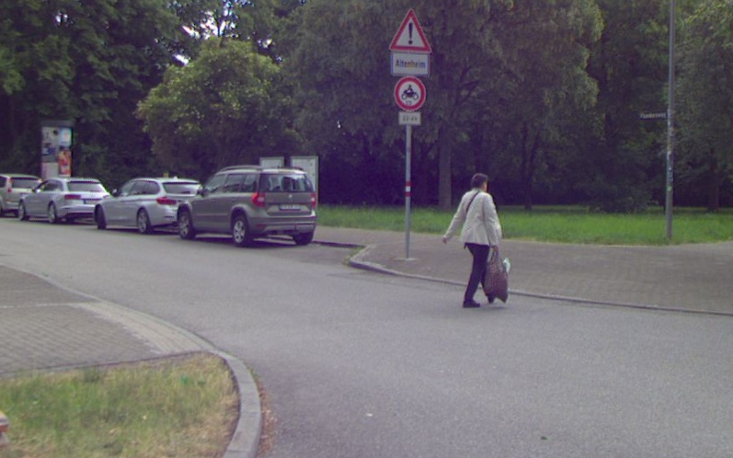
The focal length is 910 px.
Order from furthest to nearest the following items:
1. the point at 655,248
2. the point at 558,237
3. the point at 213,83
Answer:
the point at 213,83
the point at 558,237
the point at 655,248

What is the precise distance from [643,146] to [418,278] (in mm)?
30248

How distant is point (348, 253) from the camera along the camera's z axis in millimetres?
17693

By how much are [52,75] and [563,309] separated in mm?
39350

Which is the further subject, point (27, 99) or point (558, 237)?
point (27, 99)

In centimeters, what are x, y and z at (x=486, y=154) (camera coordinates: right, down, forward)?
(660, -394, 5049)

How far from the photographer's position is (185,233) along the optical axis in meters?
21.4

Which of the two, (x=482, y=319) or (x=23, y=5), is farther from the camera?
(x=23, y=5)

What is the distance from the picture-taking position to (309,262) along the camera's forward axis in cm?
1596

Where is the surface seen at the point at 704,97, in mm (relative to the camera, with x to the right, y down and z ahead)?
(11666, -4436, 31953)

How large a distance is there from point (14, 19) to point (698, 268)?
41421mm

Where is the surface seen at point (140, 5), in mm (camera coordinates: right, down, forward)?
(-12425, -11755, 48983)

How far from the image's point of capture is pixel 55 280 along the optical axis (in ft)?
38.7

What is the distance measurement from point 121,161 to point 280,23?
42.7 ft

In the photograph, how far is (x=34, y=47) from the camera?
44.5 meters

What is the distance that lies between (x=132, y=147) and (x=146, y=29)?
6.30 m

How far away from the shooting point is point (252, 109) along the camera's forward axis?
124ft

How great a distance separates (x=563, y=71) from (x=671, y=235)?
16257 millimetres

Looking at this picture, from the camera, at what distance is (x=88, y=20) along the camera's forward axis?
152 feet

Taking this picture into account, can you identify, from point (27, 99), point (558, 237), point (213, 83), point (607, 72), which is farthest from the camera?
point (27, 99)

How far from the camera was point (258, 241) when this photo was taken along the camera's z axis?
2036cm

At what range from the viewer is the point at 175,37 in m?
49.9

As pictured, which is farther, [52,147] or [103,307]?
[52,147]
